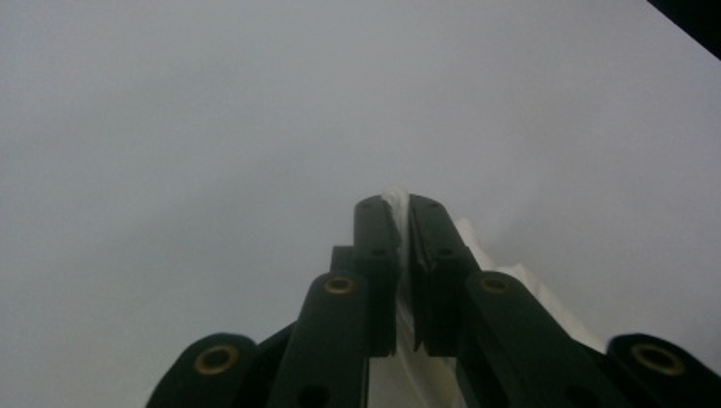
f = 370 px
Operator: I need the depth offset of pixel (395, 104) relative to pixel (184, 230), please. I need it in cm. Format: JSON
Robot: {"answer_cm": 6.4}
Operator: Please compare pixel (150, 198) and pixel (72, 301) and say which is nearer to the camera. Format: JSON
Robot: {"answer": "pixel (72, 301)"}
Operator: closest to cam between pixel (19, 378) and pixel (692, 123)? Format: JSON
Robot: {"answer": "pixel (19, 378)"}
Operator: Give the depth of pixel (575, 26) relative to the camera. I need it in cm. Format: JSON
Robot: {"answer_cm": 33.5}
